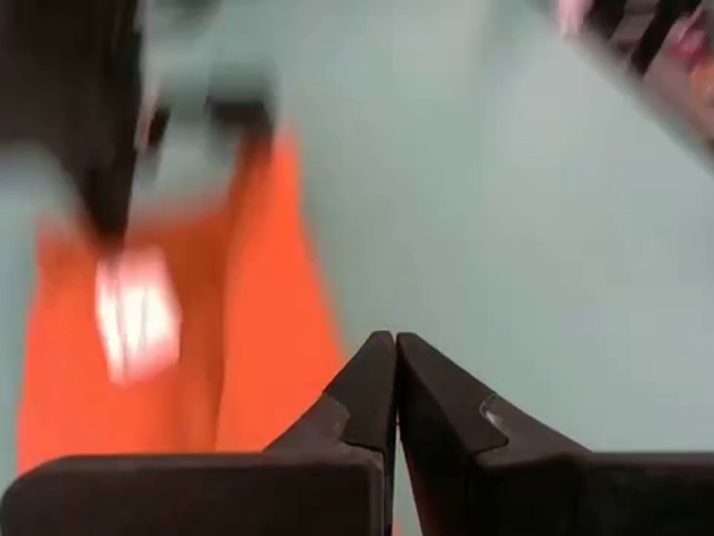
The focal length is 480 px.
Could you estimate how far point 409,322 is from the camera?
24.8 centimetres

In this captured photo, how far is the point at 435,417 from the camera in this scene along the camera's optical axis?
7.2 centimetres

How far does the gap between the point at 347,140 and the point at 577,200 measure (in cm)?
15.5

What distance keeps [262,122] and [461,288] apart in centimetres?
13.7

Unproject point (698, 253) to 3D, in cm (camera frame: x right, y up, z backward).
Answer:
(20.7, 0.8, -29.2)

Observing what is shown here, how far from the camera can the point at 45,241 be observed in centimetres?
25.2

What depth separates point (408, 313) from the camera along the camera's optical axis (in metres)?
0.251

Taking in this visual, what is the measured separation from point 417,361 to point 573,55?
0.414 metres

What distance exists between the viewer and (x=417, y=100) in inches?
14.04

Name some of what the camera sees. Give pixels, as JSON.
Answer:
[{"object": "towel", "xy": [255, 328]}]

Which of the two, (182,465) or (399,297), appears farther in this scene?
(399,297)

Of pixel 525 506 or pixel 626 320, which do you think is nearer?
pixel 525 506

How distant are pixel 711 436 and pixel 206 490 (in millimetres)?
268

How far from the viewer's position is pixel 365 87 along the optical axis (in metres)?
0.361

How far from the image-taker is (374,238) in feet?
0.912

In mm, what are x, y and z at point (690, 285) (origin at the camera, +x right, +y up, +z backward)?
(192, -10, -278)

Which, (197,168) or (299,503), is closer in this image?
(299,503)

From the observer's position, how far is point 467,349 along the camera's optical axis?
0.241 meters
